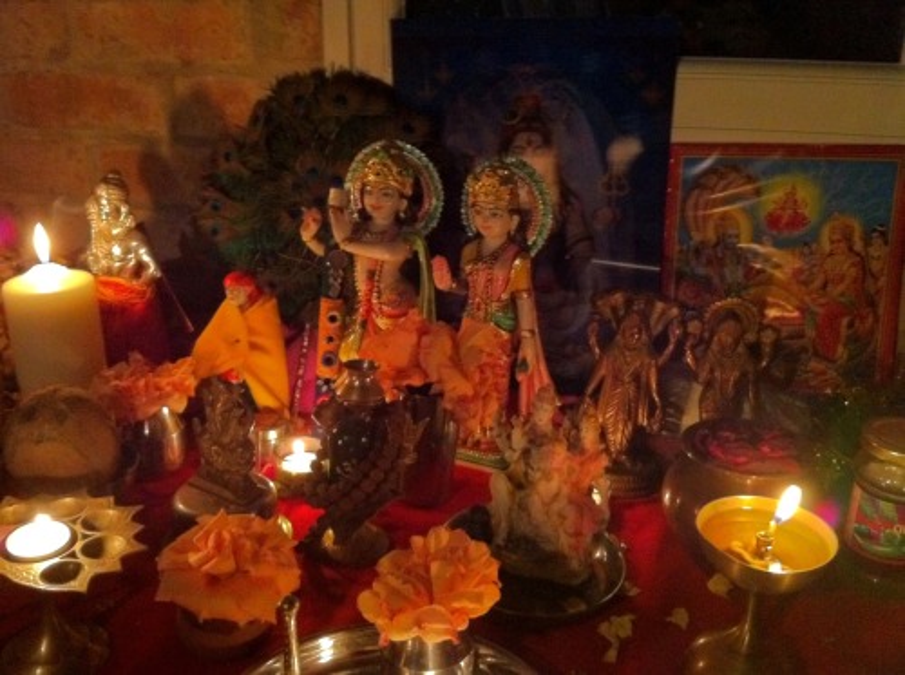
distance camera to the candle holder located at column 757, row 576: 79.4 cm
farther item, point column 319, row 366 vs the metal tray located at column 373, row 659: Point column 319, row 366
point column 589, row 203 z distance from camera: 109.5 cm
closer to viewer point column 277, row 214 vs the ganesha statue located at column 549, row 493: The ganesha statue located at column 549, row 493
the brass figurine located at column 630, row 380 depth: 99.5 cm
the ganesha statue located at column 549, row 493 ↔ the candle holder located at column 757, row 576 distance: 15.1 cm
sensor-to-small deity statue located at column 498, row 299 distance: 103.3 cm
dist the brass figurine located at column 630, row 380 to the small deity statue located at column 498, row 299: 11.3 cm
